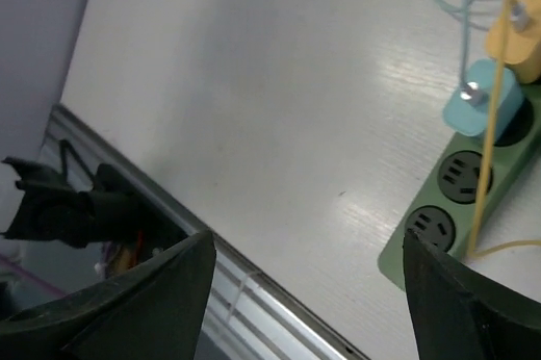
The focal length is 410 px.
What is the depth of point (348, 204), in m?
0.360
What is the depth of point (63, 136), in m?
0.657
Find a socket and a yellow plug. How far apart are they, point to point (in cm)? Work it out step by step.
Socket: at (460, 170), depth ≈ 27.8 cm
Yellow plug: at (536, 35), depth ≈ 21.7 cm
Offset in the image plane ≈ 7.2 cm
Depth offset = 27.8 - 21.7 = 6.1 cm
Straight-line distance = sqrt(offset in the image plane^2 + depth offset^2) = sqrt(7.2^2 + 6.1^2) = 9.4 cm
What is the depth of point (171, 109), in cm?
50.9
